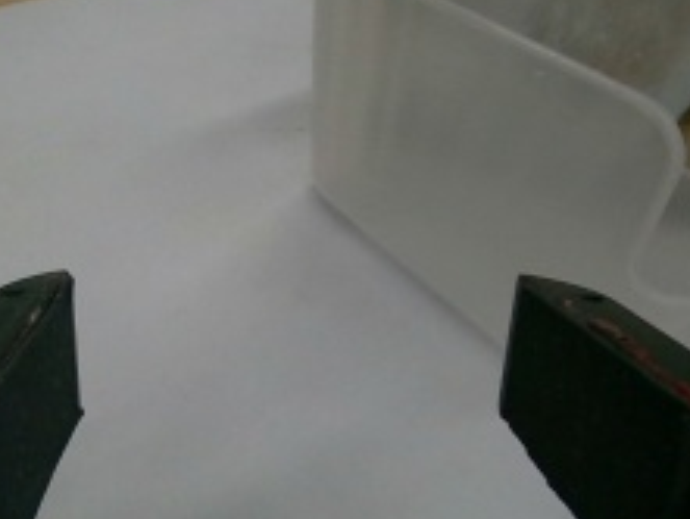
front-most of the surface at <73, 39>, the surface at <39, 351>:
The surface at <39, 351>
the surface at <185, 282> range from camera:
218 mm
front-most of the surface at <232, 64>, the surface at <607, 273>:
The surface at <607, 273>
Distance (the surface at <519, 136>, the surface at <607, 273>):
39 mm
viewer distance to the surface at <519, 136>:
171 mm
viewer distance to the surface at <266, 458>:
179 mm
